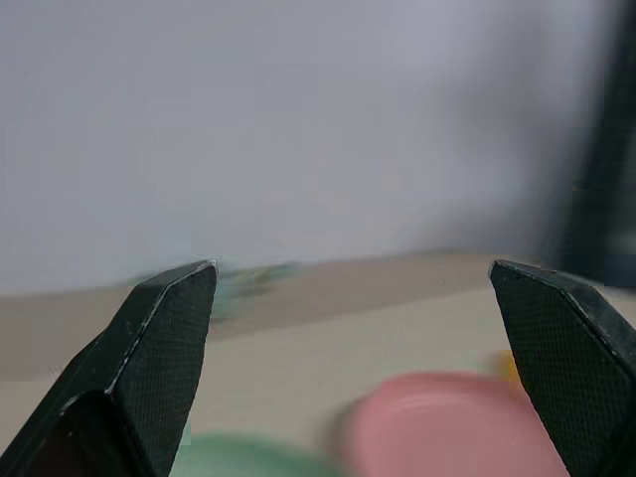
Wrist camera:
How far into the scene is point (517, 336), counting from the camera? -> Estimated at 3.5 inches.
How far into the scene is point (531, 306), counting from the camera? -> Close to 3.2 inches.
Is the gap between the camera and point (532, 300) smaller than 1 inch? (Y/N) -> N.
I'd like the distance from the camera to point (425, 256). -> Its depth is about 32.1 inches.
